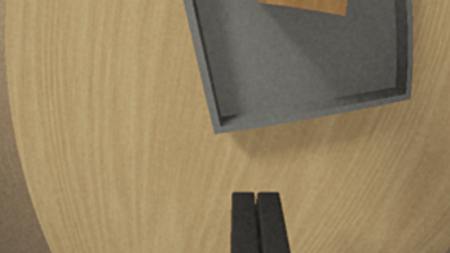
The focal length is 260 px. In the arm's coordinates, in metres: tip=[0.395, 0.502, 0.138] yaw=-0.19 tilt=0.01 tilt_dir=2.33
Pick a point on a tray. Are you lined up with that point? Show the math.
Tray: pixel (282, 41)
Going straight down, the gripper lands at: (248, 131)
Gap right in the image ≈ 0.016 m
Gap up in the image ≈ 0.055 m
Image right, in the arm's axes = (cos(yaw), sin(yaw)) = (cos(-0.19), sin(-0.19)) = (0.982, -0.189)
Image up, in the arm's axes = (-sin(yaw), cos(yaw)) = (0.189, 0.982)
Move = gap right · image right + gap up · image up = 0.016 · (0.982, -0.189) + 0.055 · (0.189, 0.982) = (0.026, 0.051) m
Target = tip + move = (0.395, 0.502) + (0.026, 0.051) = (0.421, 0.553) m
Length of the move = √(0.026² + 0.051²) = 0.057 m
Lined up (within 0.02 m)? 0.057 ≥ 0.02, so no
